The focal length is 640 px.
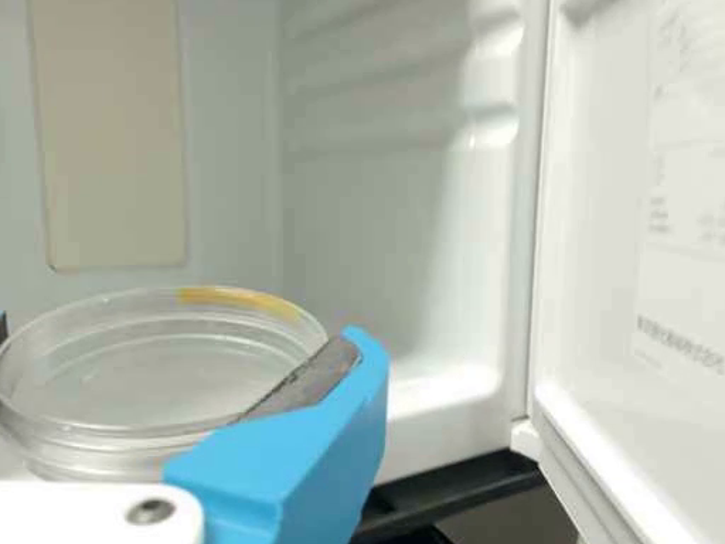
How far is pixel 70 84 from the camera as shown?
423 millimetres

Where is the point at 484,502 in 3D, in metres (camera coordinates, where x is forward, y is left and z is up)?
(0.325, -0.062, -0.117)

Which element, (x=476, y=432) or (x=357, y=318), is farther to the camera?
(x=357, y=318)

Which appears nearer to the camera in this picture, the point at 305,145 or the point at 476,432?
the point at 476,432

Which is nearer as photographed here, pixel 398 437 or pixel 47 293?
pixel 398 437

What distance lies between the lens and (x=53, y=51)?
41.5 cm

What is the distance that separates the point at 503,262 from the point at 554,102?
3.22 inches

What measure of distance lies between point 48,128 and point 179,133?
0.085 m

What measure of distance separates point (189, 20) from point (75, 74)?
0.088 meters

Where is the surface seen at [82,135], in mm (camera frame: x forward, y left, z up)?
(431, 189, 92)

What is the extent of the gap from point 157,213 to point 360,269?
0.154 metres

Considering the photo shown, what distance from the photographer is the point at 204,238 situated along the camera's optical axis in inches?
19.12

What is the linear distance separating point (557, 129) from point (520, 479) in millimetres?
179

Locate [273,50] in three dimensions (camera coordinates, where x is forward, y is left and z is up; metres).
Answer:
(0.490, 0.067, 0.168)

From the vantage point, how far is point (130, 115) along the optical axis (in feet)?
1.459

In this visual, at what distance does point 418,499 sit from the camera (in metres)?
0.313

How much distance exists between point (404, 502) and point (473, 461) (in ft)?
0.168

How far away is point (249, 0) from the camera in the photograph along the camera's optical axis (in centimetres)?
47.7

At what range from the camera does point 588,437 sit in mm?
263

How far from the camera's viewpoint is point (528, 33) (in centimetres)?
30.7

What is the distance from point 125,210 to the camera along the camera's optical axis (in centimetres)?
45.2
